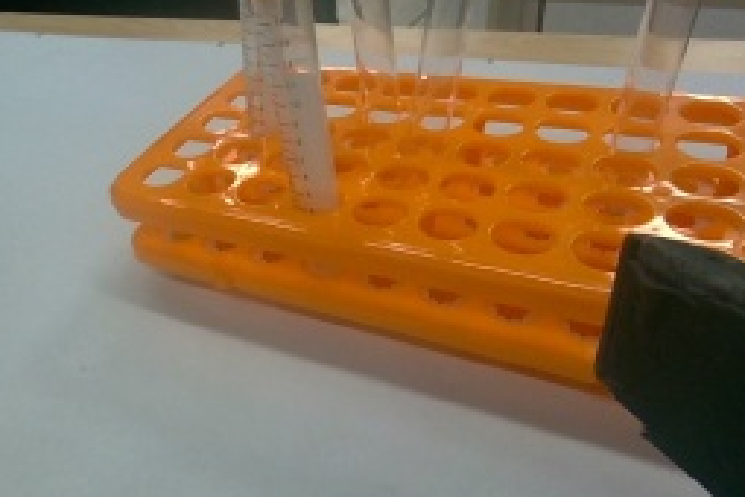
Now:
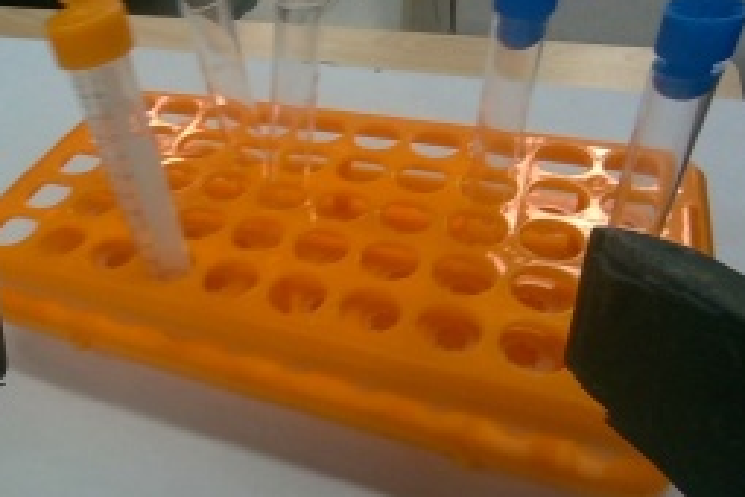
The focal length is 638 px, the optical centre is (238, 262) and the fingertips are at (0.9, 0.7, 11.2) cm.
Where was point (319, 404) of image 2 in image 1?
[464, 336]
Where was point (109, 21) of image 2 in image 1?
out of view
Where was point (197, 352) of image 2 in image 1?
[338, 290]
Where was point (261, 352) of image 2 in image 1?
[408, 281]
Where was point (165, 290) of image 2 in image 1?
[314, 223]
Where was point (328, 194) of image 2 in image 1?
[469, 144]
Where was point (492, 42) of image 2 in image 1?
out of view
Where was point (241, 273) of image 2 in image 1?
[389, 207]
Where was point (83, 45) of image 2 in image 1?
out of view
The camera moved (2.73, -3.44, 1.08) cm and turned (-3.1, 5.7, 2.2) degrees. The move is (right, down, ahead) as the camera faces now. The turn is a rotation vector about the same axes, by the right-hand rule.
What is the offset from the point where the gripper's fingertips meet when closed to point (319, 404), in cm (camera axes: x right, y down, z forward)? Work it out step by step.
Same point in image 1: (464, 336)
Lens distortion: small
With the camera's turn undone = (464, 336) rotated by (3.1, -5.7, -2.2) degrees = (396, 292)
Disparity in y = 292 - 404 = -112 px
Pixels from centre = 292 - 262 = 30 px
Depth = (focal length × move down - pixels from centre × move ahead) / disparity = (638 × (-3.44) - 30 × 1.08) / (-112) = (-2194.72 - 32.4) / (-112) = -2227.12 / (-112) = 19.9 cm
Right of the camera = (x - centre x) × depth / focal length = (319 - 238) × 19.9 / 638 = 2.5 cm
Down from the camera = (y - centre y) × depth / focal length = (404 - 262) × 19.9 / 638 = 4.4 cm
From the fingertips = (right, down, depth) - fingertips = (2.5, 4.4, 19.9) - (0.9, 0.7, 11.2) = (1.6, 3.7, 8.7) cm
Would the fingertips close on that exact spot? no
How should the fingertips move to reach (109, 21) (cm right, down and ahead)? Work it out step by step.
Same point in image 1: out of view, so can't triangulate
Estimated depth ≈ 15.6 cm
Right of the camera = (x - centre x) × depth / focal length = (109 - 238) × 15.6 / 638 = -3.2 cm
Down from the camera = (y - centre y) × depth / focal length = (21 - 262) × 15.6 / 638 = -5.9 cm
From the fingertips = (right, down, depth) - fingertips = (-3.2, -5.9, 15.6) - (0.9, 0.7, 11.2) = (-4.1, -6.6, 4.4) cm
Would the fingertips close on that exact spot? no
